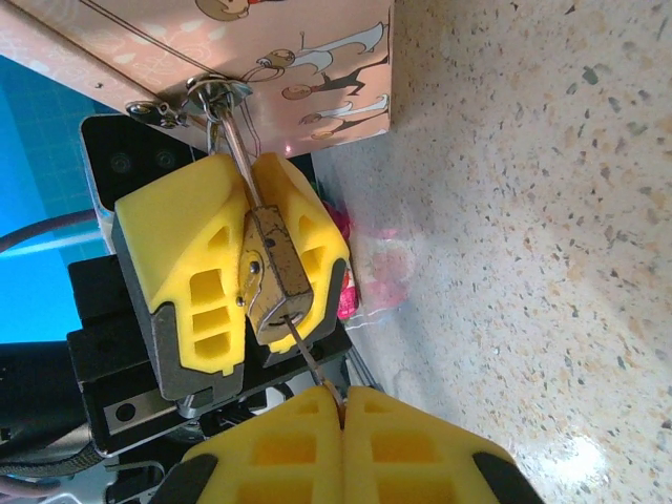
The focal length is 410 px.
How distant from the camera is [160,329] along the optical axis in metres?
0.104

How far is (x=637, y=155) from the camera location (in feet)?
0.275

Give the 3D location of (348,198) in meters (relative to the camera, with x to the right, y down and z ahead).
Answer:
(0.010, -0.055, 0.399)

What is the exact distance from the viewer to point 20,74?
22.85 inches

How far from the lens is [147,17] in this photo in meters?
0.084

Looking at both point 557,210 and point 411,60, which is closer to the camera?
point 557,210

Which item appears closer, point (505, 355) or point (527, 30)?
point (527, 30)

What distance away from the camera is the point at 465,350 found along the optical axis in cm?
19.6

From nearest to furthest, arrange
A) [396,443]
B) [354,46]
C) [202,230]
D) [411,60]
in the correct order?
[396,443], [202,230], [354,46], [411,60]

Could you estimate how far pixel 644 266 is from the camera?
0.290ft

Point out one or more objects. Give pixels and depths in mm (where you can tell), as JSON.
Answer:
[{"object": "brass padlock", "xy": [276, 268], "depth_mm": 94}, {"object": "thin key", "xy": [307, 352]}]

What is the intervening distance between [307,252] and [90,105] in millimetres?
640

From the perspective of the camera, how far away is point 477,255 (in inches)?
6.44

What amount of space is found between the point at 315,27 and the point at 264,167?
0.038 metres

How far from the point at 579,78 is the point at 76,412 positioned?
0.757ft

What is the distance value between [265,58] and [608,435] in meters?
0.138

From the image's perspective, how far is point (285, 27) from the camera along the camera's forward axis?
0.100 metres

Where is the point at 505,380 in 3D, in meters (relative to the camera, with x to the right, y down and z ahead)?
(0.067, 0.050, 0.163)
